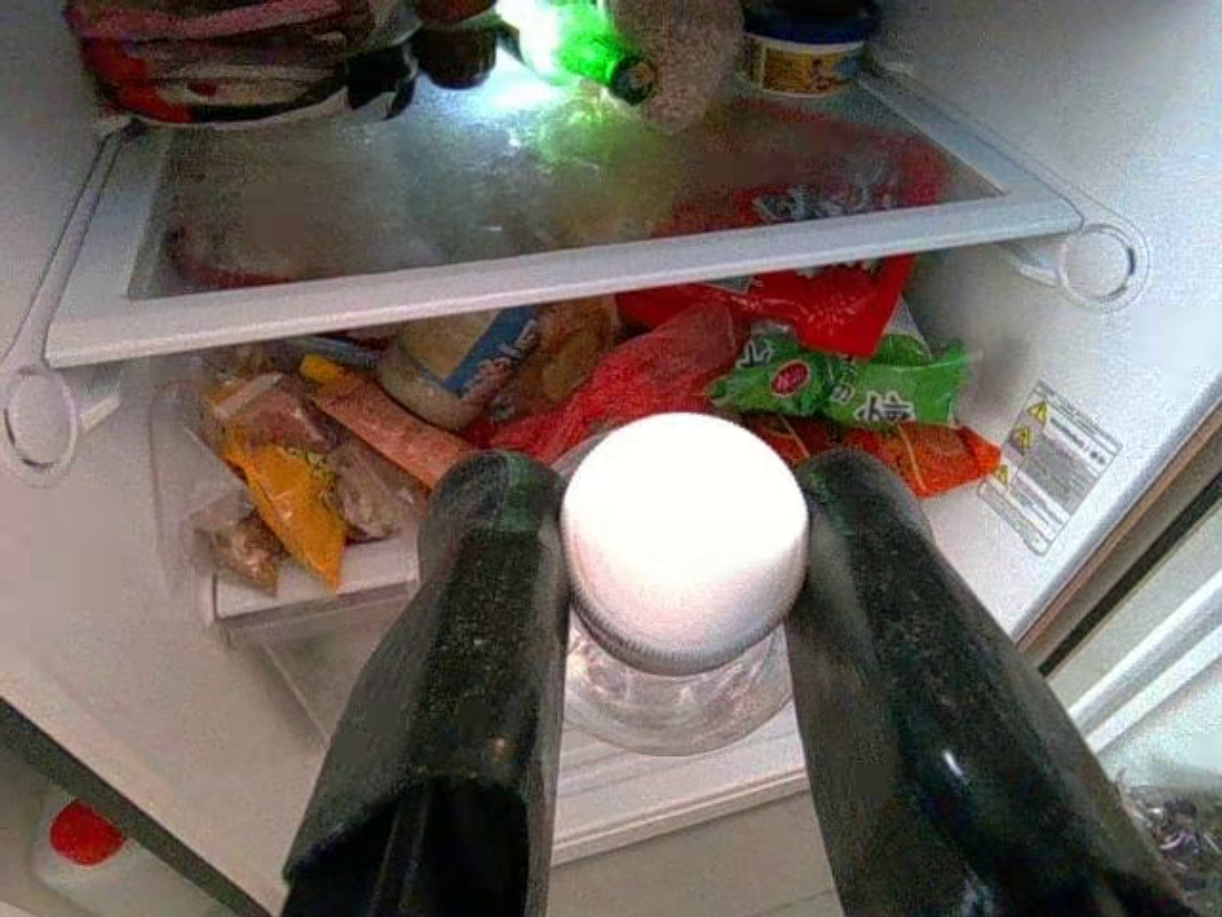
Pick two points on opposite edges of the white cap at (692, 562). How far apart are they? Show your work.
True span ≈ 2.8 cm
Edges: (657, 417), (718, 664)
Span in the image = √((718 − 657)² + (664 − 417)²) = 254 px
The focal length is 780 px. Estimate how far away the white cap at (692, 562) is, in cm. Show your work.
Distance = focal length × true span ÷ span in the image = 780 × 2.8 ÷ 254 = 8.6 cm
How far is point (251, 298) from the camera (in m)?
0.36
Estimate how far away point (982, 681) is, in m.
0.06
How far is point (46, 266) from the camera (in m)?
0.35
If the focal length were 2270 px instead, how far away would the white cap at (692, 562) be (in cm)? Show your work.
Distance = focal length × true span ÷ span in the image = 2270 × 2.8 ÷ 254 = 25.0 cm
